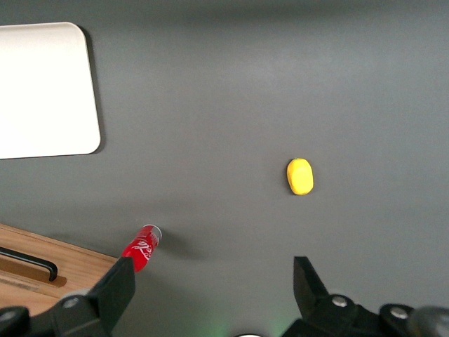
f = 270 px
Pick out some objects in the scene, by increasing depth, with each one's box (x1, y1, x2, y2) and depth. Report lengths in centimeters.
- wooden drawer cabinet: [0, 224, 116, 316], 49.4 cm
- yellow oval object: [287, 158, 314, 195], 57.2 cm
- white rectangular tray: [0, 22, 100, 159], 57.8 cm
- red soda can: [121, 225, 162, 272], 58.5 cm

